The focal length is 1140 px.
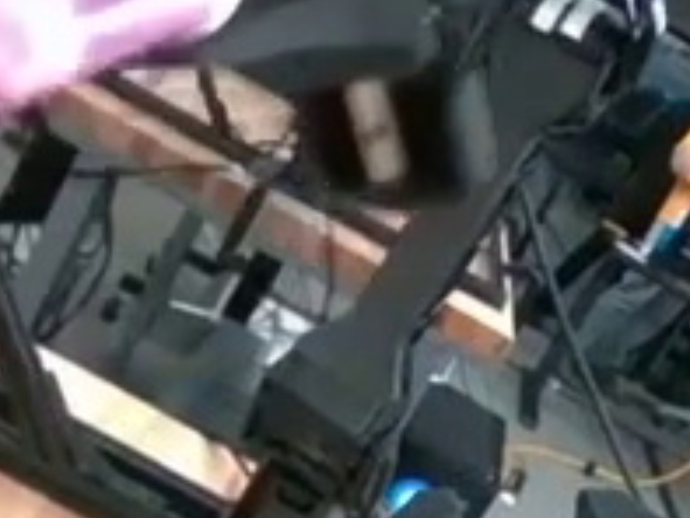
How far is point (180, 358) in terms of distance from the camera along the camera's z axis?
2575 mm

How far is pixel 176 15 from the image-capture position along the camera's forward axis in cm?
25.6

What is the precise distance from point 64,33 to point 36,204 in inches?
59.98

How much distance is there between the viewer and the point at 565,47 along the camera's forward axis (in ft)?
2.110

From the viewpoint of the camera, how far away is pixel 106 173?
66.86 inches

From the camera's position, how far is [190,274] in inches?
108.01

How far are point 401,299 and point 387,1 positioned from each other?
367mm

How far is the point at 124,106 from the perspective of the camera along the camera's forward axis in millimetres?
1729

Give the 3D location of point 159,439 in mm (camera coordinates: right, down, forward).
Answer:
(-126, 125, 787)

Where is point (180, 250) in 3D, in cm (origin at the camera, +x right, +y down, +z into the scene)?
(-37.5, -1.5, 267.6)

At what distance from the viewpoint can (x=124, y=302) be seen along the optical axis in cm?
267.6

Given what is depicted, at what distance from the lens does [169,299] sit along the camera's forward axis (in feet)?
8.838

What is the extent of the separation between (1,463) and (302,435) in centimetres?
18.0

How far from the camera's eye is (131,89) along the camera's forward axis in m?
1.795

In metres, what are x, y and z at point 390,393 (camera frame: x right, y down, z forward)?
(0.027, 0.078, 0.649)
